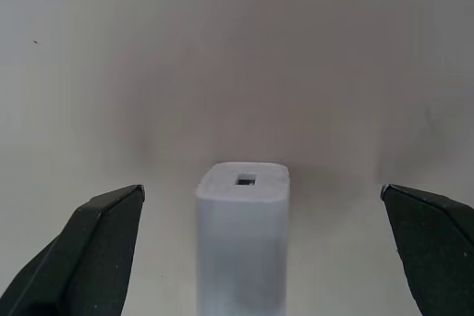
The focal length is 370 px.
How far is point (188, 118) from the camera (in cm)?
11.5
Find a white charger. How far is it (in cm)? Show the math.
Position in the image: (242, 197)
Edges: (198, 271), (285, 271)
Apparent size = 285 - 198 = 87 px
Physical size ≈ 2.4 cm
Depth = focal length * physical size / apparent size = 370 * 2.4 / 87 = 10.2 cm
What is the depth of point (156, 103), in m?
0.115
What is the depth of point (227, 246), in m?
0.094
